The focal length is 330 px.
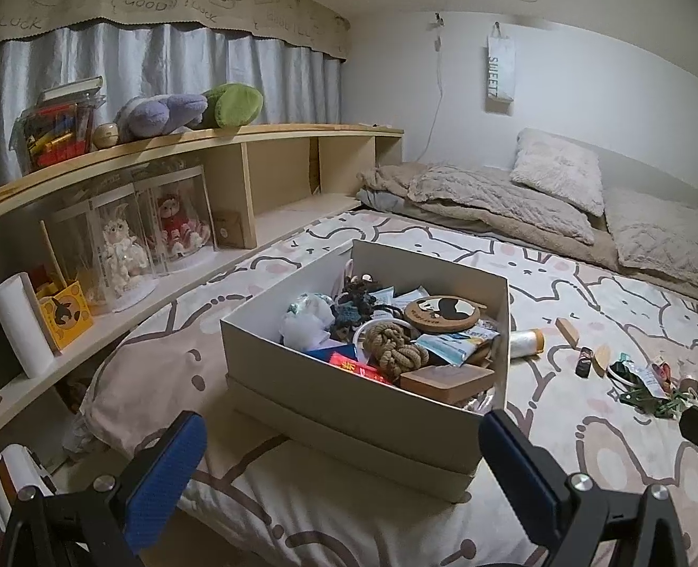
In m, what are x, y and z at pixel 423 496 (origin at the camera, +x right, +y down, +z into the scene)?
(0.072, 0.196, 0.250)

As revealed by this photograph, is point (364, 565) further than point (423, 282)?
No

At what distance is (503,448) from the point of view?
0.084 metres

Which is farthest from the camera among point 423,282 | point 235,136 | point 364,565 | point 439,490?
point 235,136

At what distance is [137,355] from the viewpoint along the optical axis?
0.392 metres

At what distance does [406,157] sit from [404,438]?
58.32 inches

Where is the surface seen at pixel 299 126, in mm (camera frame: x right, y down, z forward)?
(-125, -411, 770)

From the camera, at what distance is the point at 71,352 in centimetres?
37.3

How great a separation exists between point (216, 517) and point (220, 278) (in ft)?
1.479

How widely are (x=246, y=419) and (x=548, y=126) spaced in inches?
60.12

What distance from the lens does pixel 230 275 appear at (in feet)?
2.026

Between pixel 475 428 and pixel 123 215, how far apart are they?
65.6cm

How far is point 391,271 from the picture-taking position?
1.750ft

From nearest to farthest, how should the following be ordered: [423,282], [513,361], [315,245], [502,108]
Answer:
1. [513,361]
2. [423,282]
3. [315,245]
4. [502,108]

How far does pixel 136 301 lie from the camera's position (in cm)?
50.9

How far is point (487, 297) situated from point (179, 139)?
1.899ft

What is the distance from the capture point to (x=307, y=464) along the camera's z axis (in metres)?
0.280

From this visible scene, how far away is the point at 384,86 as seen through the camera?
1383 mm

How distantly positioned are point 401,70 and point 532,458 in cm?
165.5

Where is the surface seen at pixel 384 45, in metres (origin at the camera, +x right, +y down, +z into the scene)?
(0.182, -1.179, 1.278)

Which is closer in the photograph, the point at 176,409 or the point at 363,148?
the point at 176,409

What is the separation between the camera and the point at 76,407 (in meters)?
0.443

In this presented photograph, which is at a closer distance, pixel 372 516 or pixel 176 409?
pixel 372 516
